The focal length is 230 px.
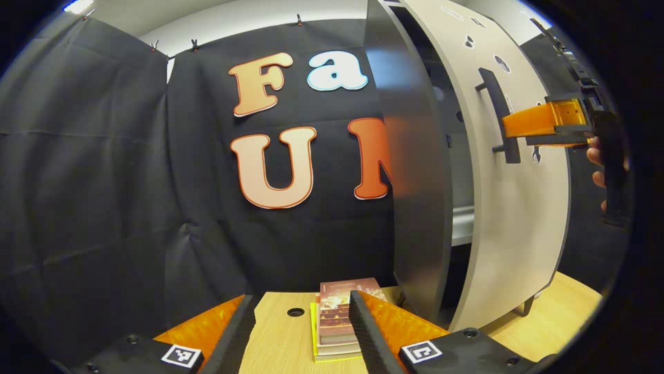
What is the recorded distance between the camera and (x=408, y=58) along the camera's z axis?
1.056 ft

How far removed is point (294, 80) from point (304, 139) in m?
0.288

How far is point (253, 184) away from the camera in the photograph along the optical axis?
0.738 m

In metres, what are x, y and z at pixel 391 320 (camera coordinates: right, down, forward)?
(0.036, 0.081, 0.097)

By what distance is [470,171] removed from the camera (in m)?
0.595

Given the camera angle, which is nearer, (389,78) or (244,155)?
(389,78)

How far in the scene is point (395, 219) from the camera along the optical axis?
65.5 centimetres

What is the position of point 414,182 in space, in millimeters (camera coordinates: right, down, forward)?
(180, -11, 457)

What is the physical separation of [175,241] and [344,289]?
24.85 inches

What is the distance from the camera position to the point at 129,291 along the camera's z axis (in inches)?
15.24

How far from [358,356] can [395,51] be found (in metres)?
0.773

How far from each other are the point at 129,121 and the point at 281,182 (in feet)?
2.041

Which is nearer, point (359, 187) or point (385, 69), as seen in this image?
point (385, 69)

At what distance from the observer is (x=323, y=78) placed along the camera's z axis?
2.440 ft

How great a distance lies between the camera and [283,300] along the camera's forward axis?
2.290 feet

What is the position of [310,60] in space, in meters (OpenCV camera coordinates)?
(-0.062, -0.575, 0.753)

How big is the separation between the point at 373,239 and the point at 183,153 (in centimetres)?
79.8

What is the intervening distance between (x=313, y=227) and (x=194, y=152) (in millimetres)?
559

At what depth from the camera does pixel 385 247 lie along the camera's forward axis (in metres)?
0.749

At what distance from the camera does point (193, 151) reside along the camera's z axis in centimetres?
72.2
